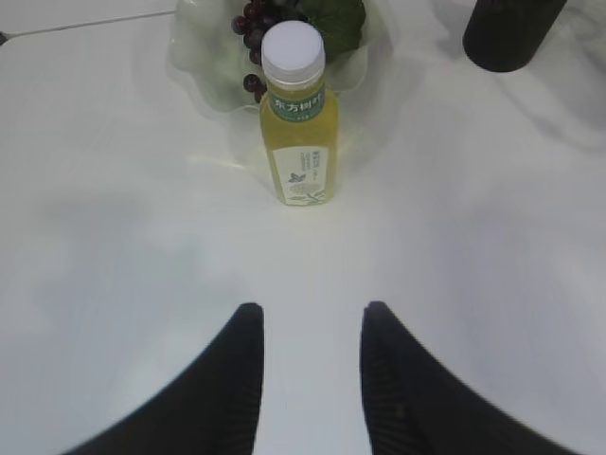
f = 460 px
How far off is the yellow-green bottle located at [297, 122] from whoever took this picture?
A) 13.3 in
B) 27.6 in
A) 13.3 in
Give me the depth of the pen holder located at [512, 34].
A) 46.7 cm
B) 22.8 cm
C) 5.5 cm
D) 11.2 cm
A) 46.7 cm
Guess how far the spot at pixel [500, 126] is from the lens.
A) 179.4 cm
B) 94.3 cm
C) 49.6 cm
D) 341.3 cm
C) 49.6 cm
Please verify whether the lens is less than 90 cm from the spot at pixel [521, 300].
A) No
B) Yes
B) Yes
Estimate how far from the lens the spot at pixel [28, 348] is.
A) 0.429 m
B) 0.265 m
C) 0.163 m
A) 0.429 m
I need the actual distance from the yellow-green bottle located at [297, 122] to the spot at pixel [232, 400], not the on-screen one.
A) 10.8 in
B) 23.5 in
A) 10.8 in
